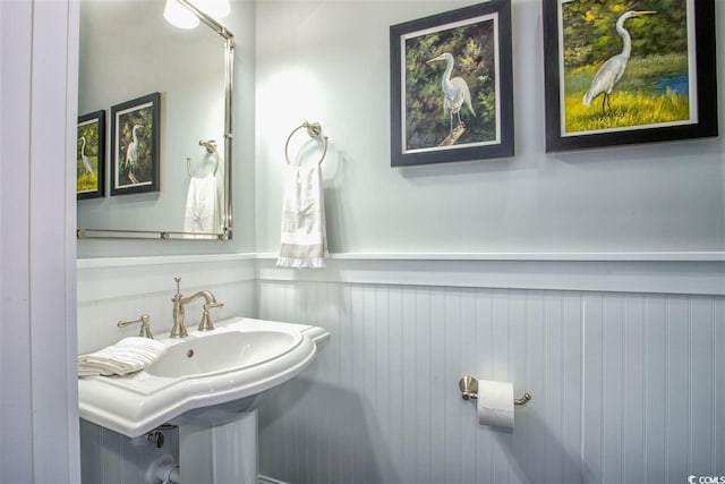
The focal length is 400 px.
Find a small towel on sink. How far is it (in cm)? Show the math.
Position in the image: (121, 357)
Edges: (78, 368), (165, 347)
Span in the image = √((165 − 78)² + (368 − 347)²) = 89 px
True span ≈ 21.1 cm
Distance from the camera = focal length × true span / span in the image = 400 × 21.1 / 89 = 94.8 cm
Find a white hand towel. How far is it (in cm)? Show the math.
Position in the image: (303, 219)
Edges: (303, 268), (304, 166)
Span in the image = √((304 − 303)² + (268 − 166)²) = 102 px
True span ≈ 35.2 cm
Distance from the camera = focal length × true span / span in the image = 400 × 35.2 / 102 = 138.0 cm
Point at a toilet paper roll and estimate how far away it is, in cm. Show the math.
Position in the image: (495, 404)
Edges: (491, 380), (500, 426)
Span in the image = √((500 − 491)² + (426 − 380)²) = 47 px
True span ≈ 13.1 cm
Distance from the camera = focal length × true span / span in the image = 400 × 13.1 / 47 = 111.5 cm
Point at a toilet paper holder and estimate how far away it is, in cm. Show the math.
Position in the image: (472, 390)
Edges: (458, 385), (530, 399)
Span in the image = √((530 − 458)² + (399 − 385)²) = 73 px
True span ≈ 22.2 cm
Distance from the camera = focal length × true span / span in the image = 400 × 22.2 / 73 = 121.6 cm
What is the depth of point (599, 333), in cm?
110.9
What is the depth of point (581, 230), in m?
1.132
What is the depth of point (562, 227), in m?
1.150
